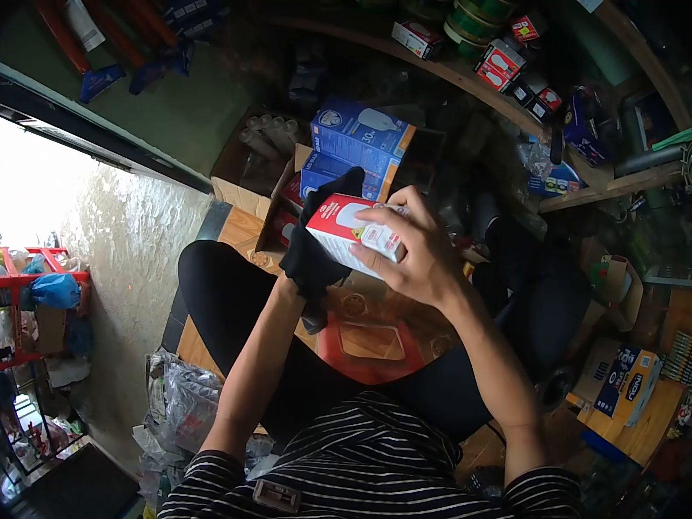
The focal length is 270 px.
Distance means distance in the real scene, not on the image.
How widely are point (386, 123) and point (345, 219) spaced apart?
0.965ft

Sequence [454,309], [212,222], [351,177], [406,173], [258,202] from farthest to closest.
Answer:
1. [212,222]
2. [258,202]
3. [406,173]
4. [351,177]
5. [454,309]

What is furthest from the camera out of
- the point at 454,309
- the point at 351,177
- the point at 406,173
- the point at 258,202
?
the point at 258,202

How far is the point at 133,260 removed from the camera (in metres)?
0.98

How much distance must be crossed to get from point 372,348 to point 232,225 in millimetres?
715

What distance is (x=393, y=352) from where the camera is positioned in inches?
38.46

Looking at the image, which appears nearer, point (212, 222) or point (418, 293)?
point (418, 293)

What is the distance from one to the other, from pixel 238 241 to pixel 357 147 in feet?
2.21

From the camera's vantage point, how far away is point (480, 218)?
0.70 m

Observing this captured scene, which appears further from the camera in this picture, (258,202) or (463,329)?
(258,202)

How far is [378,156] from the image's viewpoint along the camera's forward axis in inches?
19.50

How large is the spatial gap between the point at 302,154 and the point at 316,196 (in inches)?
13.75

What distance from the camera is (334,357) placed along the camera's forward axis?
0.56 m

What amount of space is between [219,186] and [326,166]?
406 millimetres

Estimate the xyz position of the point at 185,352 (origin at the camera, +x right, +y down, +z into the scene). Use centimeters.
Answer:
(-69.2, 39.9, 94.8)

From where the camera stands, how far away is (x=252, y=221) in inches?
37.82

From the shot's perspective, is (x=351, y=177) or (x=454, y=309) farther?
(x=351, y=177)

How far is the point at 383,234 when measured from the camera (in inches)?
11.45

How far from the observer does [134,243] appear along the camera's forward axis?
0.99 m

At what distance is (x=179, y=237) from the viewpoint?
993 mm

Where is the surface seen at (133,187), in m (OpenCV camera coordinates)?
(-1.083, -0.380, 1.001)

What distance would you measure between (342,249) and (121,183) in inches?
55.46

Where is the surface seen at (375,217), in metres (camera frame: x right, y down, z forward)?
(0.032, -0.046, 0.288)
